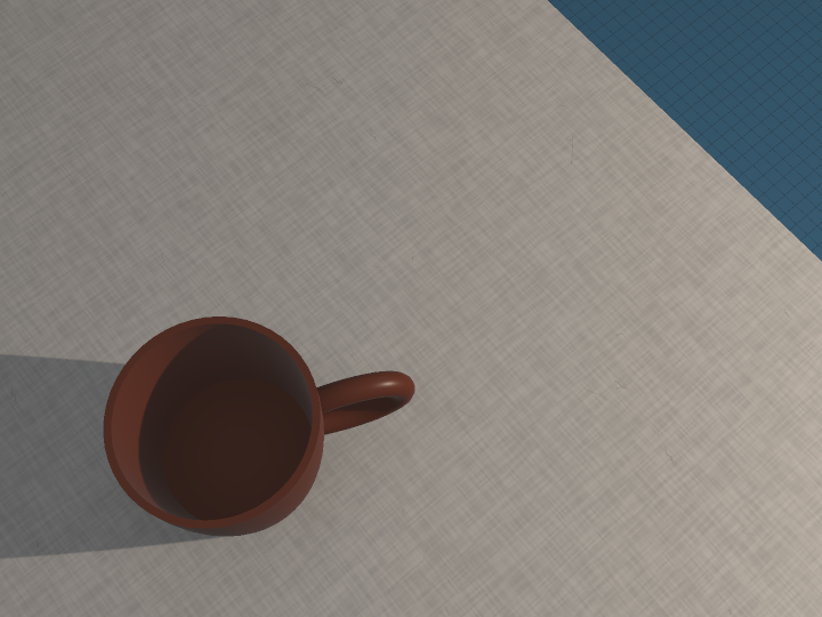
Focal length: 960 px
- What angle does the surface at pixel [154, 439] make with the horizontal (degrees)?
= 82
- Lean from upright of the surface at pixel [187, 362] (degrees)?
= 4
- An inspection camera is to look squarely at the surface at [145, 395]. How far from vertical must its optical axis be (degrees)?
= 87
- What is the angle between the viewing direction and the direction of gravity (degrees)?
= 20
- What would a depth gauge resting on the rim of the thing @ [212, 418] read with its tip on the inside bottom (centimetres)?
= 5.9
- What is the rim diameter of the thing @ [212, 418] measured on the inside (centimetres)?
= 7.2
